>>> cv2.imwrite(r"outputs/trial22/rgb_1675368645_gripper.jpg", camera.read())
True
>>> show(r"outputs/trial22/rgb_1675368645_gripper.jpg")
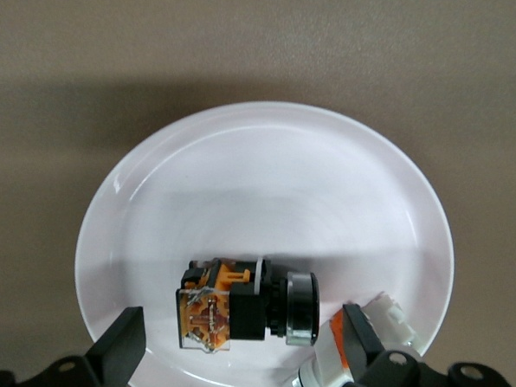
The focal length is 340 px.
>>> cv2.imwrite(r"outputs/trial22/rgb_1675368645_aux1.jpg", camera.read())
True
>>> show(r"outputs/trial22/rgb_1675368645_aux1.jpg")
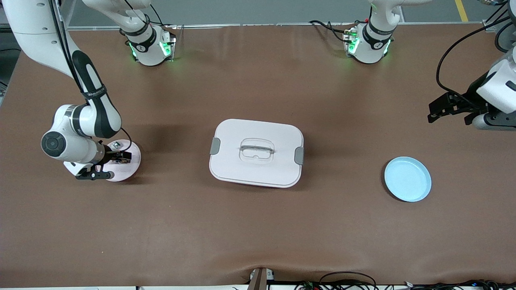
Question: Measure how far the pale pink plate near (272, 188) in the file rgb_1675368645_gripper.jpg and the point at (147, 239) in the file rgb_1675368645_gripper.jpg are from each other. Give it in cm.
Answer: About 7.0 centimeters

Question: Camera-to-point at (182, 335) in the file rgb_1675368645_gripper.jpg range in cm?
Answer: About 16.0 centimeters

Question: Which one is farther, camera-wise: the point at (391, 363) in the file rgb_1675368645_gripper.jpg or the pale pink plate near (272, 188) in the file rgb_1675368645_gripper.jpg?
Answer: The pale pink plate near (272, 188) in the file rgb_1675368645_gripper.jpg

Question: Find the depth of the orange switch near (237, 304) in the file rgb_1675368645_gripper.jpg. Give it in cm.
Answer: About 15.4 centimeters

